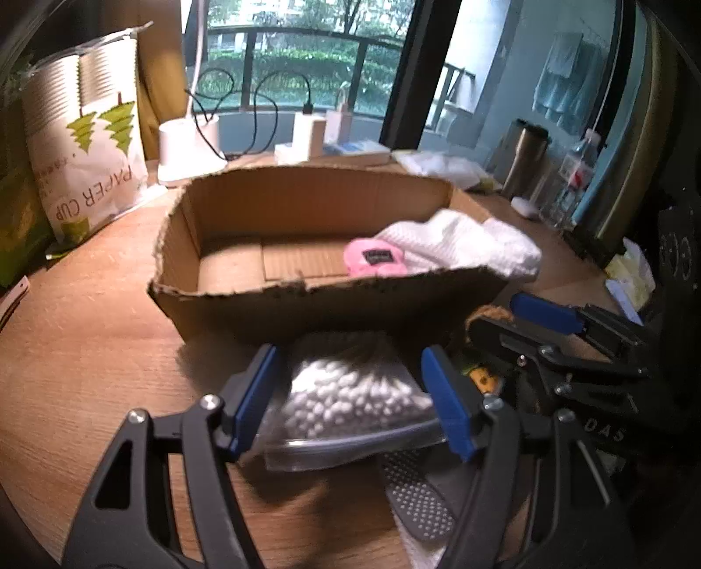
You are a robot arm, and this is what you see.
Input: What's the camera depth reading for the swab bag at [351, 394]? [millimeters] A rough figure will do. Format: JSON
Output: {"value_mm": 110}
Input: What's the camera depth reading for the spot at [568, 370]? [millimeters] A rough figure will do. Format: JSON
Output: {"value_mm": 83}
Input: What's the camera depth reading for the spot at [130, 326]? [millimeters] A rough figure will do. Format: JSON
Output: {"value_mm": 151}
Input: What's the camera depth reading for the spot at [420, 125]? [millimeters] A rough figure will do. Format: JSON
Output: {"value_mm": 502}
Input: What's the camera depth reading for the spot at [200, 248]? [millimeters] A rough figure will do. Format: JSON
Output: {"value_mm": 203}
Input: What's the camera depth reading for the spot at [523, 429]? [millimeters] A rough figure will do. Format: JSON
Output: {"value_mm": 64}
Input: Depth reading at the spot at [241, 303]? [millimeters] A rough figure will do. Format: JSON
Output: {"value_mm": 115}
